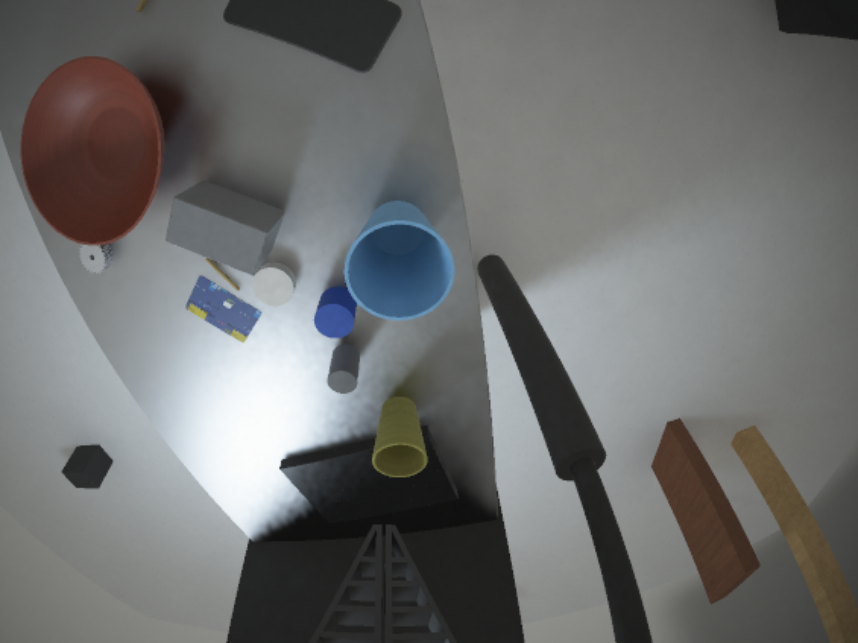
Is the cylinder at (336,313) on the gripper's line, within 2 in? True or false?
False

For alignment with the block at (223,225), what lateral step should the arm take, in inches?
5.6 left

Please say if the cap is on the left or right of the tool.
left

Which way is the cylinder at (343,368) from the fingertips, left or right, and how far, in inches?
1.8 left

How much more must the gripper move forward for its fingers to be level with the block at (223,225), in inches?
10.3

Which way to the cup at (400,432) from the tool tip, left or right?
right

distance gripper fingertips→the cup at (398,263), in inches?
12.2

